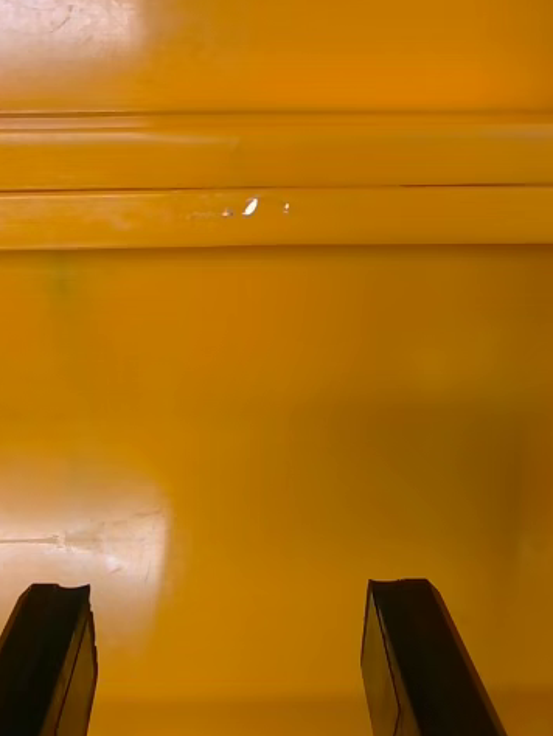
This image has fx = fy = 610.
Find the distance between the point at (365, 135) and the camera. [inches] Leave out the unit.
5.9
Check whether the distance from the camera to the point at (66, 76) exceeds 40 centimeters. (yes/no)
No.
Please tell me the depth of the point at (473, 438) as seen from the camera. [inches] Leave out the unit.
10.2
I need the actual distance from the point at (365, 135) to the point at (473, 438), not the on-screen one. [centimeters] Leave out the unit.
15.2
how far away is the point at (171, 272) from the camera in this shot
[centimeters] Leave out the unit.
22.4
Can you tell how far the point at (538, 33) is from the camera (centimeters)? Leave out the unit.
20.3
